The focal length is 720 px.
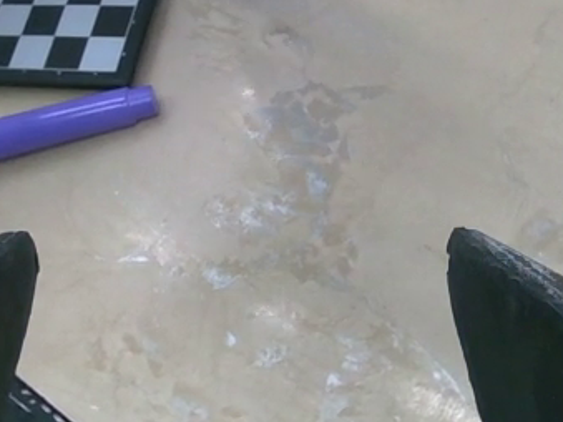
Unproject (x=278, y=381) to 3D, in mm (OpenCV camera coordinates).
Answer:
(-3, 114, 496)

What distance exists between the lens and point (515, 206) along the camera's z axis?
0.51m

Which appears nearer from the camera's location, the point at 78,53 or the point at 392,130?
the point at 392,130

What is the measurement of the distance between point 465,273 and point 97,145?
50.7 centimetres

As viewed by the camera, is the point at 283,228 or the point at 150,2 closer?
the point at 283,228

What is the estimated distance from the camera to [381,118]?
1.843 ft

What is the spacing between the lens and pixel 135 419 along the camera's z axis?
503 millimetres

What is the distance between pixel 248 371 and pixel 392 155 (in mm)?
191

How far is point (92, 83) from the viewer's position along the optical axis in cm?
60.5

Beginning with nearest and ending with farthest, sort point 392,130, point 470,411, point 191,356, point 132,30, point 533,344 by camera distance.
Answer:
1. point 533,344
2. point 470,411
3. point 191,356
4. point 392,130
5. point 132,30

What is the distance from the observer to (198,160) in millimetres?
577

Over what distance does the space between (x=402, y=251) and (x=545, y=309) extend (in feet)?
1.36

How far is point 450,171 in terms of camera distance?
1.749 feet

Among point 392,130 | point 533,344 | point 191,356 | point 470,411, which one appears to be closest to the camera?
point 533,344

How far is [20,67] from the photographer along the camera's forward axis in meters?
0.62

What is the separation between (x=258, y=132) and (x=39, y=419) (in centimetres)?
26.8

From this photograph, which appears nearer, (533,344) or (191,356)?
(533,344)

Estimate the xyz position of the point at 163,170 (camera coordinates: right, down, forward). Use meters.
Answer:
(-0.096, -0.033, 0.579)

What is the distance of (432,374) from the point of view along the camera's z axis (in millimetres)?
480

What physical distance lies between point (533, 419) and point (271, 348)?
1.321ft

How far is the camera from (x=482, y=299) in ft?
0.42

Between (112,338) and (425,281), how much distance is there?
22.8 cm

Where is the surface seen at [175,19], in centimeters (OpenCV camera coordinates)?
(-9.7, -17.4, 64.1)
